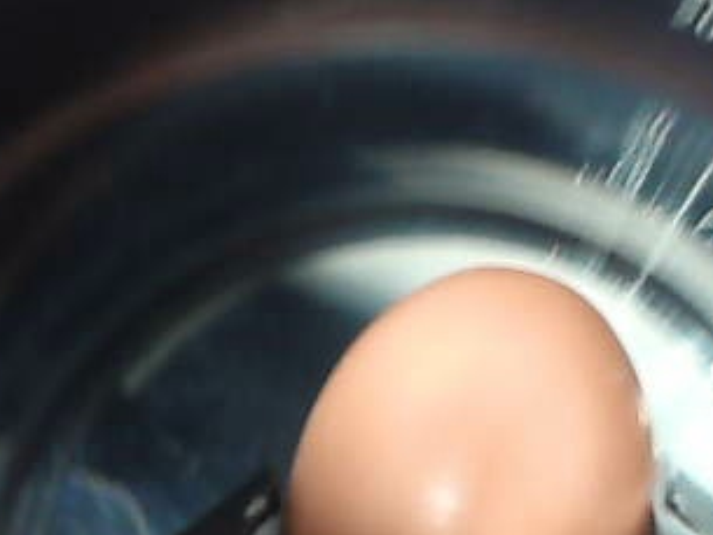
Query: Is point (106, 433) less than 8.6 centimeters from the camera? Write 1 for yes and 0 for no.
Result: 0
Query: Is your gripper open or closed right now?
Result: It is open, with its fingers apart on either side of the picture's main object.
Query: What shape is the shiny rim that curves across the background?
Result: It is round, showing as a curved arc.
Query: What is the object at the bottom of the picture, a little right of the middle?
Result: It is a brown egg.
Query: Tell me which of the shiny steel bowl at (54, 155) and the reddish-brown egg at (461, 461) sits nearer to the lens.
Result: the reddish-brown egg
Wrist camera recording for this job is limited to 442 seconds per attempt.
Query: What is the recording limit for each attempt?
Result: The limit is 442 seconds per attempt.
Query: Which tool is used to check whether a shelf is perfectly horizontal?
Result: A spirit level
